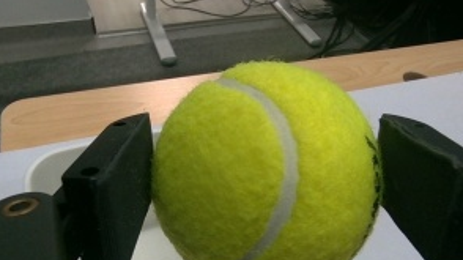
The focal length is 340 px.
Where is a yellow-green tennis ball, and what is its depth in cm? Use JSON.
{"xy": [266, 178], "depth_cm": 8.0}
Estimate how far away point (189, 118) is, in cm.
9.2
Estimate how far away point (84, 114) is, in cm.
38.5
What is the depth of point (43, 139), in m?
0.355
